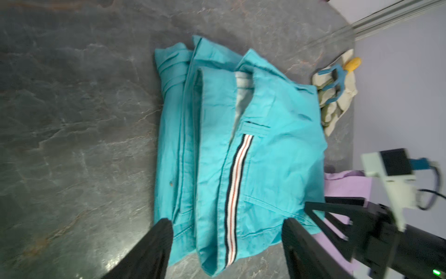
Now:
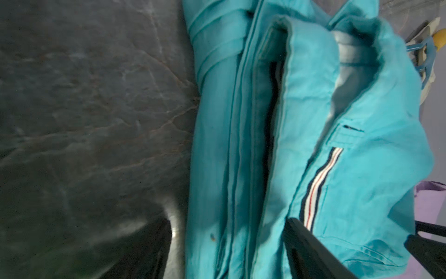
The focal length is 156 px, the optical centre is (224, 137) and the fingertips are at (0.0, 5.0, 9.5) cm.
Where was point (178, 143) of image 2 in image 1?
[149, 131]
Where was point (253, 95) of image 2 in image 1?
[193, 103]
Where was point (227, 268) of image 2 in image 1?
[179, 203]
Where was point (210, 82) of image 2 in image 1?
[167, 96]
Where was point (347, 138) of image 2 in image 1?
[251, 128]
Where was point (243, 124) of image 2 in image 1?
[187, 119]
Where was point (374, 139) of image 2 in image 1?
[283, 134]
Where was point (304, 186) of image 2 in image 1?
[229, 157]
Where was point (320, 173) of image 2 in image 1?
[240, 150]
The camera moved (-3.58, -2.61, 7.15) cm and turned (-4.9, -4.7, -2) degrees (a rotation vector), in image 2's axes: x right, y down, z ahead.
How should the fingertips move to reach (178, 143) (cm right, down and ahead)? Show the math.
In image 1: (149, 131)
Lens distortion: small
With the camera's turn undone = (149, 131) rotated by (4.9, 4.7, 2) degrees = (164, 116)
Shift in y = 116 - 143 = -27 px
Pixels from centre = 116 - 137 = -21 px
Depth = (focal length * move down - pixels from centre * move ahead) / shift = (156 * (-2.61) - (-21) * 7.15) / (-27) = (-407.16 - (-150.15)) / (-27) = -257.01 / (-27) = 9.5 cm
Right of the camera = (x - centre x) * depth / focal length = (178 - 224) * 9.5 / 156 = -2.8 cm
Down from the camera = (y - centre y) * depth / focal length = (143 - 137) * 9.5 / 156 = 0.4 cm
Offset = (right, down, depth) - fingertips = (-2.8, 0.4, 9.5) - (0.0, 5.0, 9.5) = (-2.8, -4.6, 0.0) cm
Between the fingers? no
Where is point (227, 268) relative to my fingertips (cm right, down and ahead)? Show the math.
In image 1: (179, 203)
Lens distortion: small
With the camera's turn undone = (179, 203) rotated by (4.9, 4.7, 2) degrees = (192, 185)
Shift in y = 185 - 268 = -83 px
Pixels from centre = 185 - 137 = 48 px
Depth = (focal length * move down - pixels from centre * move ahead) / shift = (156 * (-2.61) - 48 * 7.15) / (-83) = (-407.16 - 343.2) / (-83) = -750.36 / (-83) = 9.0 cm
Right of the camera ~ 0.2 cm
Down from the camera ~ 7.1 cm
Offset = (right, down, depth) - fingertips = (0.2, 7.1, 9.0) - (0.0, 5.0, 9.5) = (0.2, 2.1, -0.5) cm
Between the fingers? maybe
